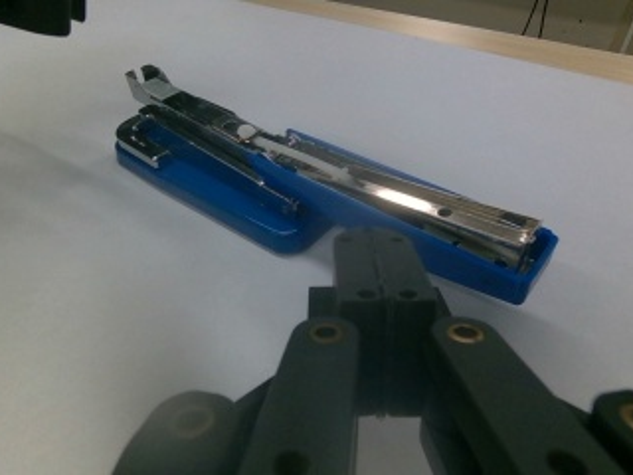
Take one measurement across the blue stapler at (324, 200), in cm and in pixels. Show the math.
Actual size ≈ 4.2 cm
Endpoints: (305, 249), (344, 151)
Size in the image = √((344 − 305)² + (249 − 151)²) = 105 px
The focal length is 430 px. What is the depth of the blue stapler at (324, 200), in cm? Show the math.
Distance = focal length × actual size / size in the image = 430 × 4.2 / 105 = 17.2 cm
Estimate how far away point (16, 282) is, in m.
0.173
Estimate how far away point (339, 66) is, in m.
0.298
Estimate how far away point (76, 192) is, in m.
0.213
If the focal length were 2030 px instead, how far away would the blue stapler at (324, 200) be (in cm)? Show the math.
Distance = focal length × actual size / size in the image = 2030 × 4.2 / 105 = 81.2 cm
